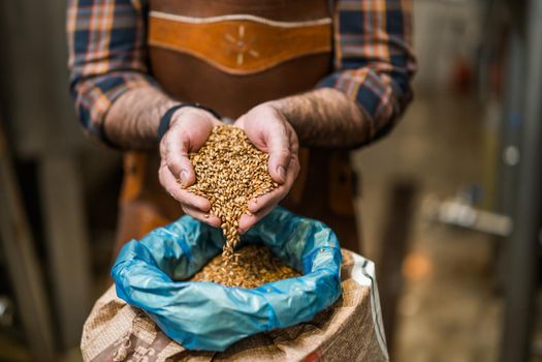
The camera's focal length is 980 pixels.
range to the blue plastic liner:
1.45m
